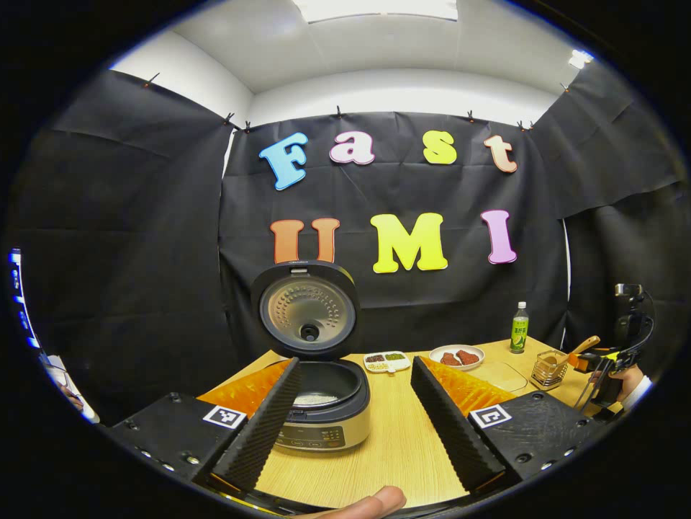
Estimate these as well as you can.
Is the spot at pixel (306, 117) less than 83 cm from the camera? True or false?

False

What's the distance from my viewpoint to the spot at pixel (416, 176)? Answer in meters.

1.017 m

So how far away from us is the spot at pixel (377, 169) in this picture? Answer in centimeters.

103.1 cm

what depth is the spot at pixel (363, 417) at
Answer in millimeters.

272 mm

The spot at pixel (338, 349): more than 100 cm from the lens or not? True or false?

False

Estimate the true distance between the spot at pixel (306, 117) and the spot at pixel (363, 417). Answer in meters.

1.471 m

